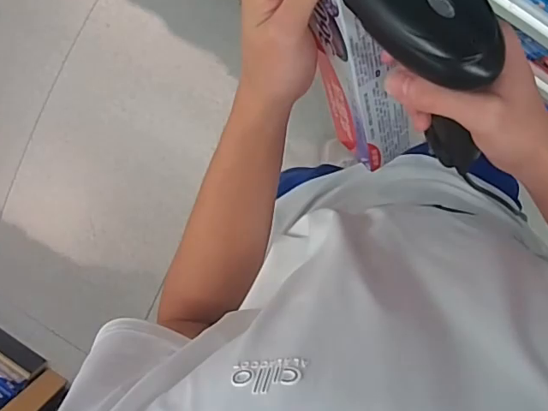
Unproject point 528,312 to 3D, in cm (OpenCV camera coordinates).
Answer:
(13.7, 5.8, 25.8)

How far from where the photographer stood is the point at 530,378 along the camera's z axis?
204 mm

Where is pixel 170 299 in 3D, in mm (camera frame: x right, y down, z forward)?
(-88, 78, 435)

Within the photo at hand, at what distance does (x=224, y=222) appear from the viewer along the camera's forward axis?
410 mm

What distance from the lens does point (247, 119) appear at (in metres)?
0.362

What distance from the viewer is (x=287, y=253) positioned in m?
0.415

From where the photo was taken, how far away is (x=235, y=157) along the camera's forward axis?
0.380 m

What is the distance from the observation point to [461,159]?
362 mm

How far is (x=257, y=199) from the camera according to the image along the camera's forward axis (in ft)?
1.347

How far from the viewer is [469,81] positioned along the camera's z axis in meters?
0.258

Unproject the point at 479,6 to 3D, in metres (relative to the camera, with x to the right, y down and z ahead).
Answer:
(0.106, -0.106, 0.249)

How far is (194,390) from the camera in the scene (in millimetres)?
241
